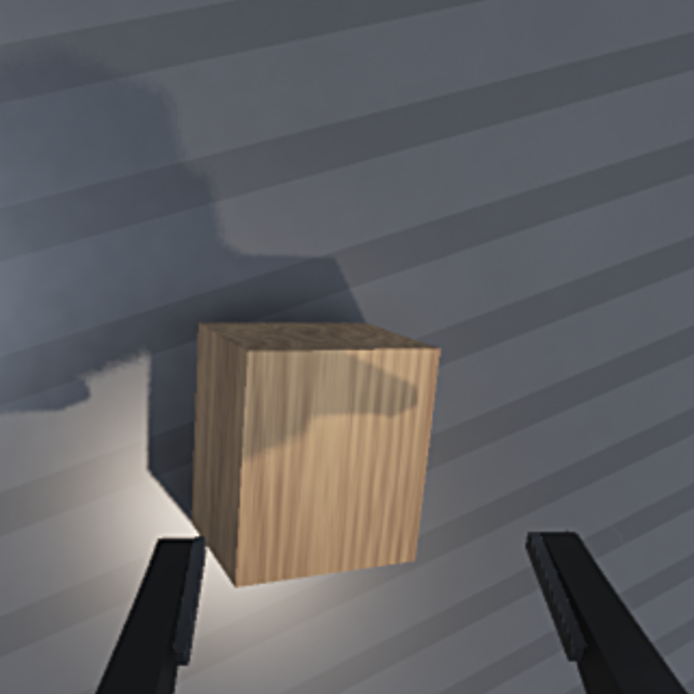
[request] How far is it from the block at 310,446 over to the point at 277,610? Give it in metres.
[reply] About 0.068 metres.
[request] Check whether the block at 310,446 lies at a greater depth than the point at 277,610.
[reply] No.
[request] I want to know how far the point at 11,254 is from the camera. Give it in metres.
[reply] About 0.151 metres.
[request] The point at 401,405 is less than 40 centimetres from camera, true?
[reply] Yes.
